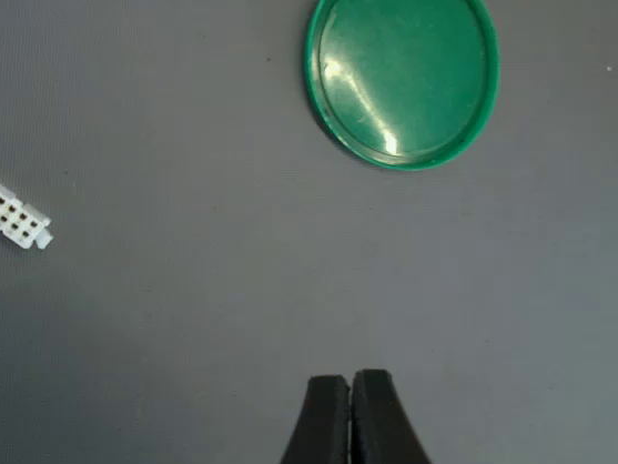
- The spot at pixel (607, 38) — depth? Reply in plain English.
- In this image, the depth of the spot at pixel (607, 38) is roughly 31.5 cm.
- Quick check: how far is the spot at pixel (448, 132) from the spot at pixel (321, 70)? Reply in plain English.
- The distance from the spot at pixel (448, 132) to the spot at pixel (321, 70) is 6.3 cm.
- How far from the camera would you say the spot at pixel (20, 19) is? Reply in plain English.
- The z-distance from the camera to the spot at pixel (20, 19) is 23.3 cm.
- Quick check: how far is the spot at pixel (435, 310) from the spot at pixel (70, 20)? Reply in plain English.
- The vector from the spot at pixel (435, 310) to the spot at pixel (70, 20) has a length of 18.5 cm.
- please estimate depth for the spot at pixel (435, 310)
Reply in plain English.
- The camera sees the spot at pixel (435, 310) at a depth of 29.6 cm.
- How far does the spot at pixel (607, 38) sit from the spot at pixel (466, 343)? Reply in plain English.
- The distance of the spot at pixel (466, 343) from the spot at pixel (607, 38) is about 15.6 cm.
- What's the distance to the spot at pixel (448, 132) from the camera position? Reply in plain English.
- The camera is separated from the spot at pixel (448, 132) by 28.8 cm.
